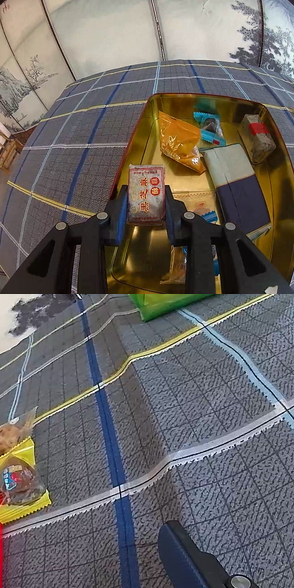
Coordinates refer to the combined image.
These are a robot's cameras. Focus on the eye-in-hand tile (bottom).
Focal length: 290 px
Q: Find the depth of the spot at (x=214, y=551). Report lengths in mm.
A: 112 millimeters
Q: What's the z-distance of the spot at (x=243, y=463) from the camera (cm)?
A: 13.5 centimeters
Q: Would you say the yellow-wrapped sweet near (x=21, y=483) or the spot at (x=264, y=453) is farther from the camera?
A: the yellow-wrapped sweet near (x=21, y=483)
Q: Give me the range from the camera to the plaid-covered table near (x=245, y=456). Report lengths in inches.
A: 5.4 inches
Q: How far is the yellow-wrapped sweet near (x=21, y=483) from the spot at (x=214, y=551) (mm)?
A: 130 millimeters
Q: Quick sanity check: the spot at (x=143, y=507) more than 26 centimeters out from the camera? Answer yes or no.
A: no
